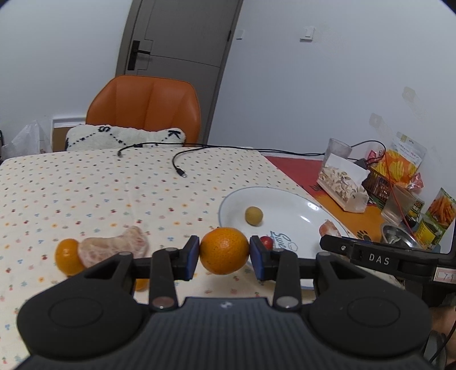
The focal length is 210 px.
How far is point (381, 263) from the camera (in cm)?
12.7
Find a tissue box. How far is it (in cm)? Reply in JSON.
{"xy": [350, 195], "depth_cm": 42.8}
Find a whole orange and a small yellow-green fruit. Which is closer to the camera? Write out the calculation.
Whole orange: pixel (224, 248), depth ~ 14.1 cm
Small yellow-green fruit: pixel (254, 215), depth ~ 30.3 cm
Comparison: 14.1 < 30.3
Closer: whole orange
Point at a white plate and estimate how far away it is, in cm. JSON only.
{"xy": [293, 220], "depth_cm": 34.2}
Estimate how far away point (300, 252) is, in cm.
28.5
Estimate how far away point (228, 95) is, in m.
1.591
